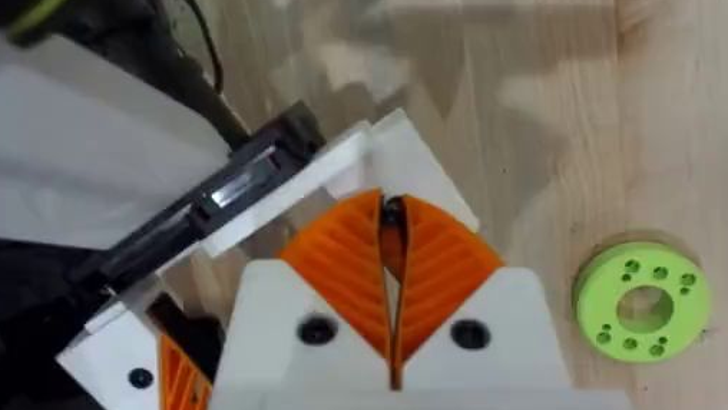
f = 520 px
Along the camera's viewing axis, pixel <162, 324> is 223 millimeters out.
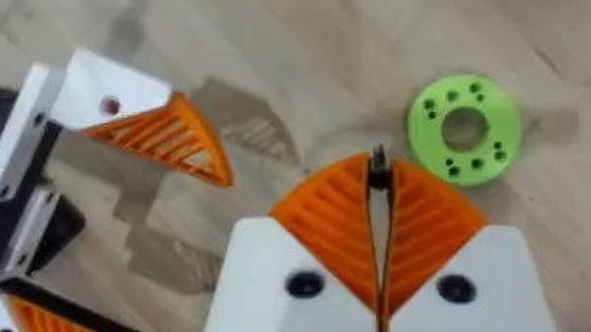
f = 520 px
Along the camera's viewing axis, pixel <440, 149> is 401 millimeters out.
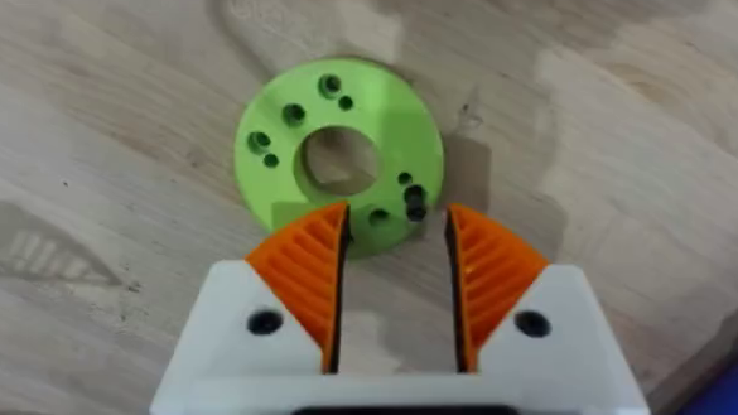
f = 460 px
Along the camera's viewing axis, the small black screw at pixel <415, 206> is 196 millimeters out.
